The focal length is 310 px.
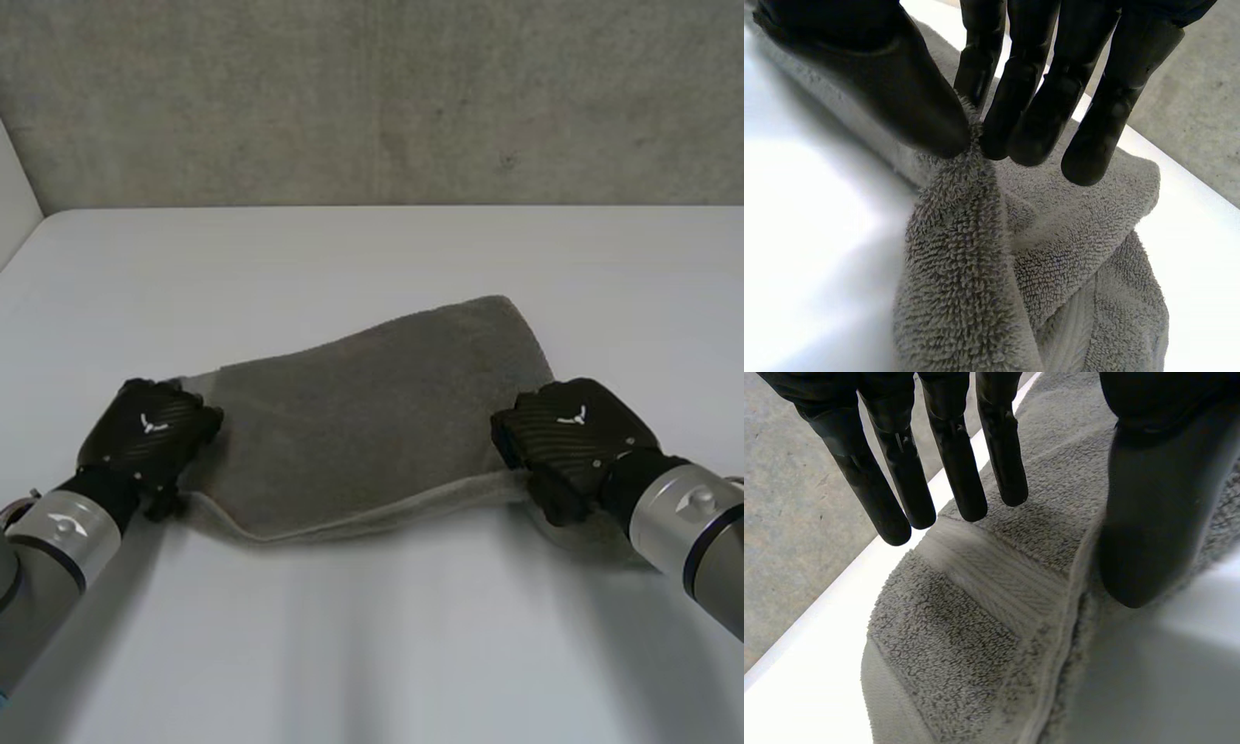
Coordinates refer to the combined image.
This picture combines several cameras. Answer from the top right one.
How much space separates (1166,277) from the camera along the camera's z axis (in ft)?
1.147

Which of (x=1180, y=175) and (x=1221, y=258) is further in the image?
(x=1180, y=175)

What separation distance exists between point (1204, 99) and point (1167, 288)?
0.411 m

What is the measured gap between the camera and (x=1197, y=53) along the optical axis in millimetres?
565

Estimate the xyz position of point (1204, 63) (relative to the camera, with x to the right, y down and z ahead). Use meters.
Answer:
(0.398, -0.222, 0.561)

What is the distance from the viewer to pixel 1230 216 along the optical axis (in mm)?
515

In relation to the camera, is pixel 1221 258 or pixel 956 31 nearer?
pixel 1221 258

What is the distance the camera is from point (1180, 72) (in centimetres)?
58.8

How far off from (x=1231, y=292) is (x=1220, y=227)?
5.26 inches

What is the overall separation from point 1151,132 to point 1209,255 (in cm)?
31.0

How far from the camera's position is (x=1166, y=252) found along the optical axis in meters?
0.379

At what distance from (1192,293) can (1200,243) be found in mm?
103

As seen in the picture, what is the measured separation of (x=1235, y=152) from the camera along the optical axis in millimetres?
548

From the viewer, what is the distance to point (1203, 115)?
574 mm

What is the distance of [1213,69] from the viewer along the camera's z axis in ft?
1.814

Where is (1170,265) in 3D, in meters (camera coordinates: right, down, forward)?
(0.219, 0.099, 0.366)
